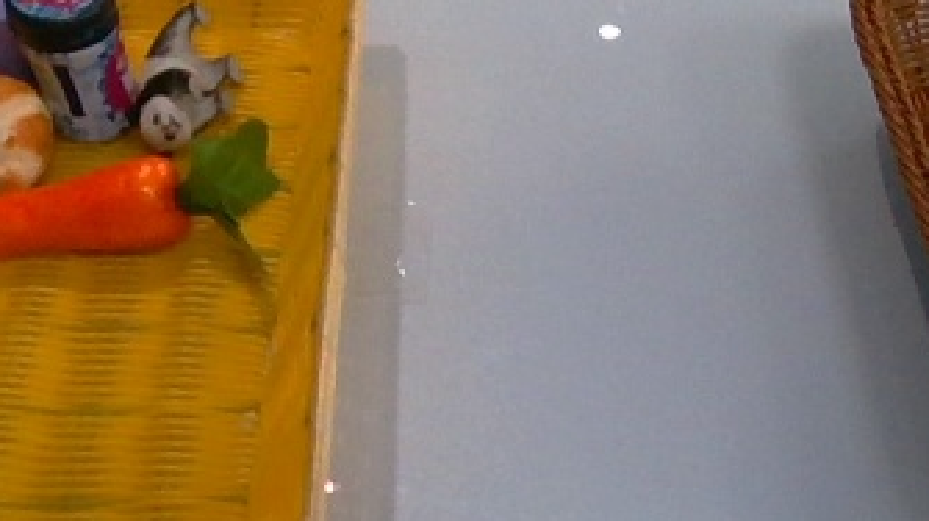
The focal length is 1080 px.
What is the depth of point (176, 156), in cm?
52.3
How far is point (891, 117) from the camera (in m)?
0.502
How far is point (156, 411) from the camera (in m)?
0.471
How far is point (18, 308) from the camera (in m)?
0.508
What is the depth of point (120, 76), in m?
0.559
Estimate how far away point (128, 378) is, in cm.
49.0
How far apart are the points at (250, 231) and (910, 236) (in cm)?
30.6
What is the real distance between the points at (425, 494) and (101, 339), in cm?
16.8
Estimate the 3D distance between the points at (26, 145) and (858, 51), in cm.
41.2
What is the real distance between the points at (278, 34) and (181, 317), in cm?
20.4
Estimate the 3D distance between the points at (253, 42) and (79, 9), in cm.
11.4
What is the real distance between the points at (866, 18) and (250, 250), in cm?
32.7
